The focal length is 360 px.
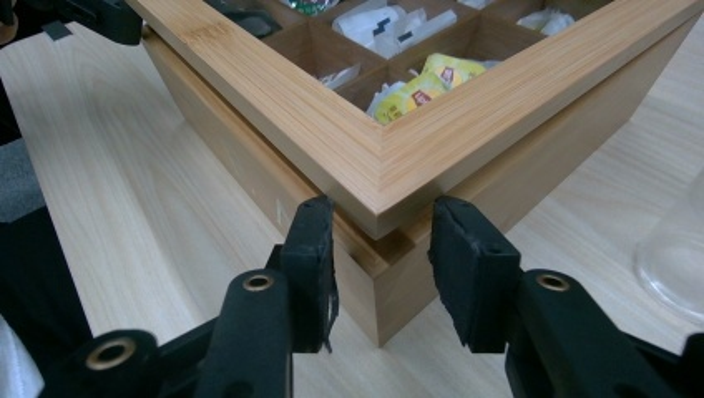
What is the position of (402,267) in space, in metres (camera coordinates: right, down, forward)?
(0.014, 0.019, 0.098)

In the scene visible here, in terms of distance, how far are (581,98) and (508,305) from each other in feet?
0.366

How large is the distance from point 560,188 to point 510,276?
172mm

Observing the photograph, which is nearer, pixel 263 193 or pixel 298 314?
pixel 298 314

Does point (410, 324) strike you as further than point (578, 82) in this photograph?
Yes

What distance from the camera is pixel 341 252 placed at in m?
0.101

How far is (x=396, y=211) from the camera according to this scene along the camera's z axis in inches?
3.40

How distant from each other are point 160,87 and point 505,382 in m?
0.336

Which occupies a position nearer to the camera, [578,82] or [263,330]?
[263,330]

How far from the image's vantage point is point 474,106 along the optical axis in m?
0.103

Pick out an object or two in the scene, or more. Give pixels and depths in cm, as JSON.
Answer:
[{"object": "lid", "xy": [374, 158], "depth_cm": 9.1}, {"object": "cup", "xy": [676, 249], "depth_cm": 14.9}]

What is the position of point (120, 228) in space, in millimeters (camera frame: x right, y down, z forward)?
(-144, 18, 223)

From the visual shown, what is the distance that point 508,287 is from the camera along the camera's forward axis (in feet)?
0.233

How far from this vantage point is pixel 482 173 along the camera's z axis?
0.112m

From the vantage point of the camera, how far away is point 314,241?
73mm

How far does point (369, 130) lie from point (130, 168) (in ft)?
0.745

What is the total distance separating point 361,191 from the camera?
0.085 metres

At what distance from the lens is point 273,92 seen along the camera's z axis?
113 millimetres
